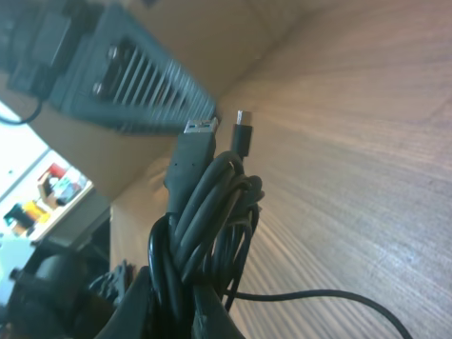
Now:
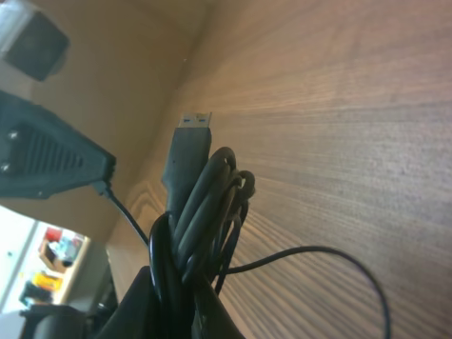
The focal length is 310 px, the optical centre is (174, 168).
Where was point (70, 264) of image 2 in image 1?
[63, 204]
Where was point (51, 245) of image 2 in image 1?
[52, 180]
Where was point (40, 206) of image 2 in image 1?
[67, 142]
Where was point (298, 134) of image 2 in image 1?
[373, 182]
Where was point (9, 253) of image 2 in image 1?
[11, 171]
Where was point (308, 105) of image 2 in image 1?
[395, 158]
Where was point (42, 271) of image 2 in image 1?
[34, 200]
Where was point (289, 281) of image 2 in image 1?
[317, 320]
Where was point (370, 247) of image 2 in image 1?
[428, 327]
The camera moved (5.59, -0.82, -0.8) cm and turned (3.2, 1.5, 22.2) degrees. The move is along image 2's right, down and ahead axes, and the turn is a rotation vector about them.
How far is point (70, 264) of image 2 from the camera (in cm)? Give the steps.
Same point in image 1: (63, 204)
Lens distortion: small
Without the rotation = (63, 204) rotated by (-3.2, -1.5, -22.2) degrees = (78, 264)
Parallax in x = 78 - 70 = 8 px, too small to triangulate
Depth ≈ 204.8 cm
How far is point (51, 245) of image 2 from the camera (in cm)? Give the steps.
Same point in image 1: (52, 180)
Lens distortion: small
Without the rotation = (52, 180) rotated by (-3.2, -1.5, -22.2) degrees = (59, 245)
Parallax in x = 59 - 51 = 8 px, too small to triangulate
Depth ≈ 214.2 cm
